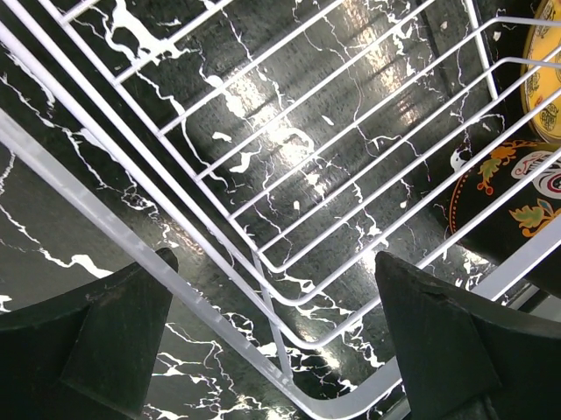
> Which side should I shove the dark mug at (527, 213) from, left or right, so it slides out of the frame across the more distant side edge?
Right
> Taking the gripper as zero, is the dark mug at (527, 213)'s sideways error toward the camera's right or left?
Right
